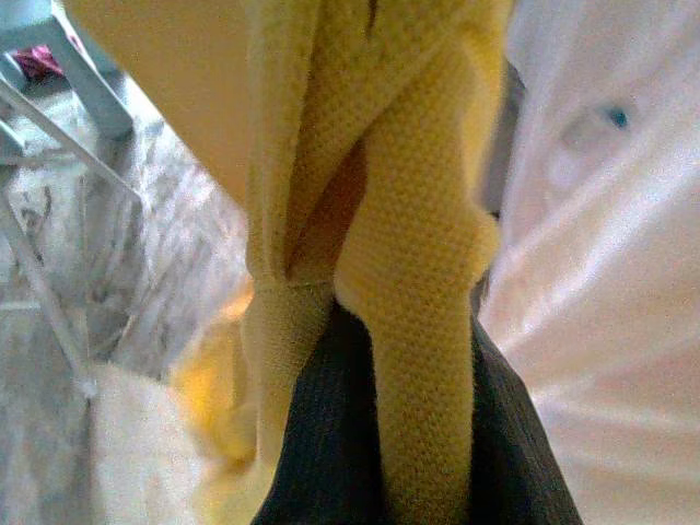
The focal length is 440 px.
Estimate depth: pixel column 125, row 102.
Answer: In camera coordinates, pixel column 125, row 102 has a depth of 114 cm.
How far back from the lens is pixel column 6, row 142?
Answer: Pixel column 6, row 142 is at a depth of 102 cm.
Of pixel column 419, row 177 and pixel column 161, row 143, which has the smaller depth?
Answer: Of pixel column 419, row 177 and pixel column 161, row 143, the lower depth value goes to pixel column 419, row 177.
What distance separates pixel column 194, row 209 from the camera?
Answer: Measured from the camera, pixel column 194, row 209 is 96 cm away.
Is pixel column 102, row 84 more remote from the camera than pixel column 45, row 283? Write 1 for yes and 0 for no.
Answer: 1
I'm wondering how far pixel column 125, row 102 is from pixel column 419, row 177.
Answer: The actual distance between pixel column 419, row 177 and pixel column 125, row 102 is close to 129 cm.
how far between pixel column 194, row 209 and pixel column 102, row 84
Answer: The distance separating pixel column 194, row 209 and pixel column 102, row 84 is roughly 35 cm.
Any idea how far pixel column 161, row 143 is from pixel column 6, row 142?
Answer: The real-world distance between pixel column 161, row 143 and pixel column 6, row 142 is approximately 34 cm.
